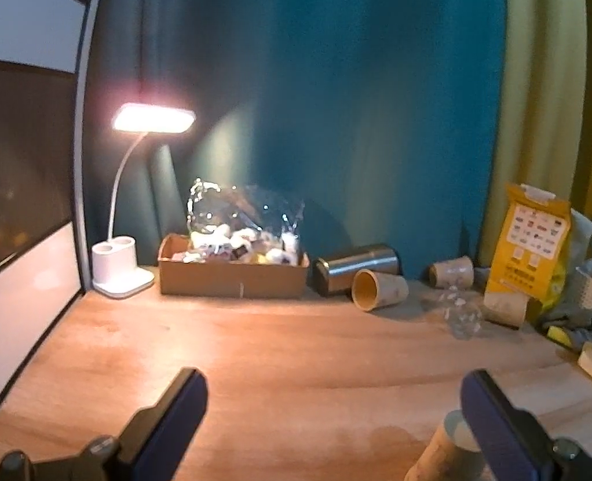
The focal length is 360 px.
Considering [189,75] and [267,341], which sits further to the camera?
[189,75]

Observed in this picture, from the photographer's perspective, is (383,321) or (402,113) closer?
(383,321)

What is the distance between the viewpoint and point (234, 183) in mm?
656

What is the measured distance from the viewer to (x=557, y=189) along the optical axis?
712 mm

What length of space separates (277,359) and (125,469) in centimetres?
40.8

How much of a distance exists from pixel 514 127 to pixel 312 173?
48.1 cm

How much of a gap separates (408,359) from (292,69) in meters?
0.526

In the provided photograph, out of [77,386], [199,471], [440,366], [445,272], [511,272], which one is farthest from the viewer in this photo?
[445,272]

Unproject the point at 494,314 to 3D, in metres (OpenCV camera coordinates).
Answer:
(0.365, 0.131, 0.571)

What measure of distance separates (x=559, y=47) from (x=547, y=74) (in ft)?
0.280

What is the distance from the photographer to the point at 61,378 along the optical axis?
347mm

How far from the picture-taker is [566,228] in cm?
52.7

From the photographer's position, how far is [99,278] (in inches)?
22.26

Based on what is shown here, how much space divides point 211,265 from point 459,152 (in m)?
0.553

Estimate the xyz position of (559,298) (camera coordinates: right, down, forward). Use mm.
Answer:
(556, 109, 595)

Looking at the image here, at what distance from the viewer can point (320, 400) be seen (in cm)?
38.2

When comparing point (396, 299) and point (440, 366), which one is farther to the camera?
point (396, 299)

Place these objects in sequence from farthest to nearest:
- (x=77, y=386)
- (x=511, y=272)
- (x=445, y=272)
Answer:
1. (x=445, y=272)
2. (x=511, y=272)
3. (x=77, y=386)

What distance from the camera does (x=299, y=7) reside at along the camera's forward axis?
1.809 ft

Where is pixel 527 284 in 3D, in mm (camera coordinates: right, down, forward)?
(456, 76, 592)

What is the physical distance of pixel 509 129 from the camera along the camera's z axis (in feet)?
2.231

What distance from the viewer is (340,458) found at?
0.985ft

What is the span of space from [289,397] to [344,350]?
131 millimetres
